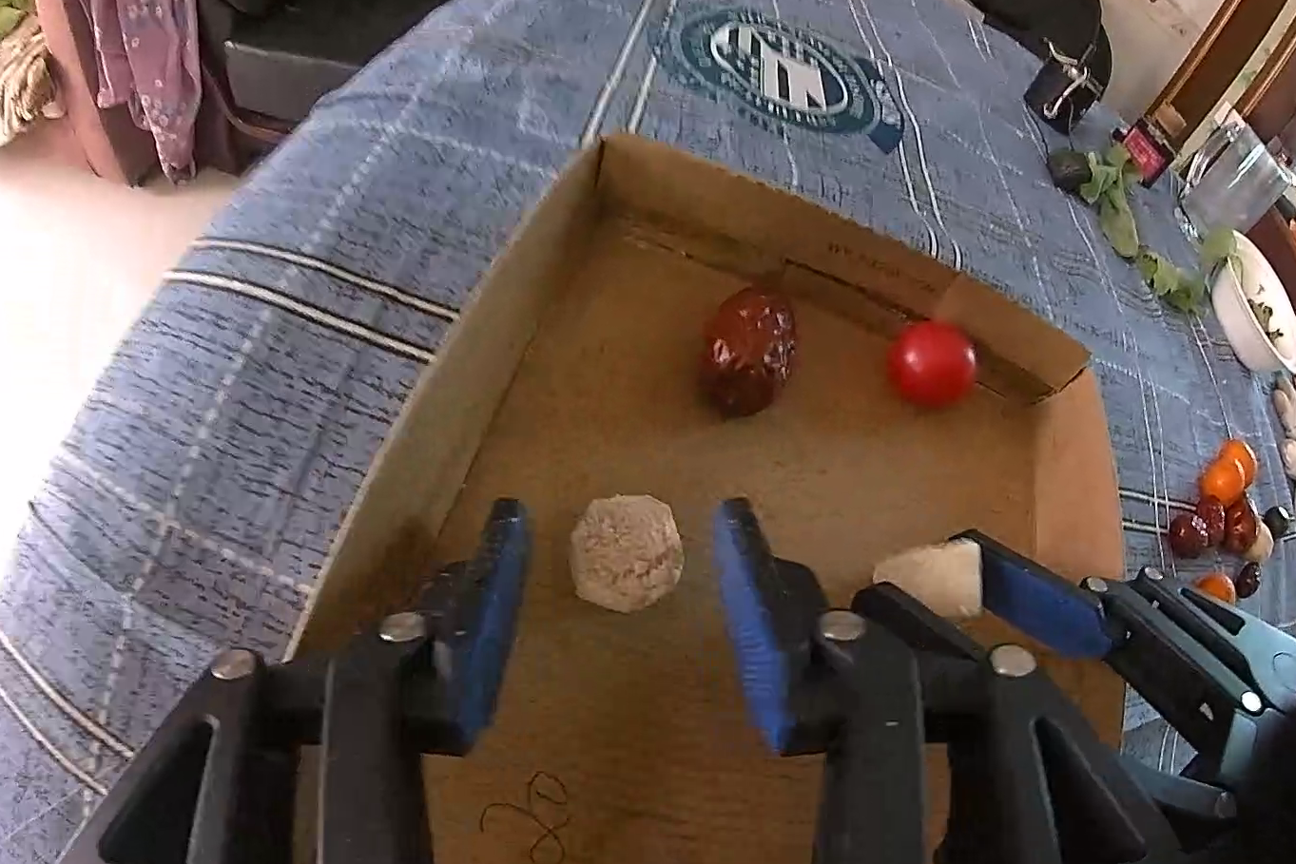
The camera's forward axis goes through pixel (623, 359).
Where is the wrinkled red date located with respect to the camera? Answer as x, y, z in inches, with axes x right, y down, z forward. [1.3, -0.1, 6.1]
